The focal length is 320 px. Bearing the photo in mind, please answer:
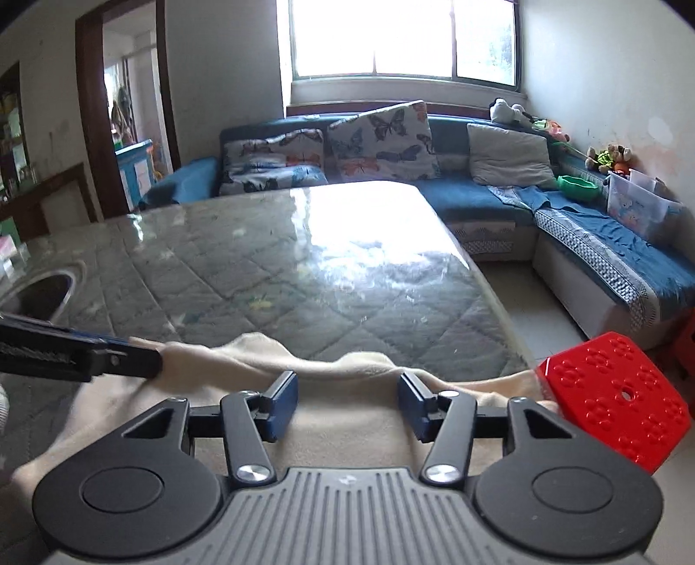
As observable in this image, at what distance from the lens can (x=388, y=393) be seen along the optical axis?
159 millimetres

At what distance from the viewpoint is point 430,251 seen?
32.7 cm

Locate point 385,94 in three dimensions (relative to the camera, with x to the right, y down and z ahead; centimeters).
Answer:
(29.6, -168.6, 222.2)

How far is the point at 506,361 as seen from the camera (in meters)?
0.198

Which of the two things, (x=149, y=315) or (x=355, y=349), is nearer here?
(x=355, y=349)

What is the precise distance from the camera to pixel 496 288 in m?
1.408

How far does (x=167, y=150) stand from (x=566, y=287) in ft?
15.196

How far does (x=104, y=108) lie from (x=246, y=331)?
111.86 inches

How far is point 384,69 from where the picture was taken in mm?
2205

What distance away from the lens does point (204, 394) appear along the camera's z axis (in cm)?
16.1

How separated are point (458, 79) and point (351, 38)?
3.261 feet

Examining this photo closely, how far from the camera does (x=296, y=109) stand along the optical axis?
2.024 m

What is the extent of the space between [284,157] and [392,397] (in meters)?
1.816

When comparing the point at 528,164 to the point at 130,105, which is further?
the point at 130,105

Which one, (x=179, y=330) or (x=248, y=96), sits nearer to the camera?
(x=179, y=330)

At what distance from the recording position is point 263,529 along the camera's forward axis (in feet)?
0.142

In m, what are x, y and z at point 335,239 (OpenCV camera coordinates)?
(-0.015, -0.070, 0.357)

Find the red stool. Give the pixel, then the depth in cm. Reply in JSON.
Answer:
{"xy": [617, 391], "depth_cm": 36.9}
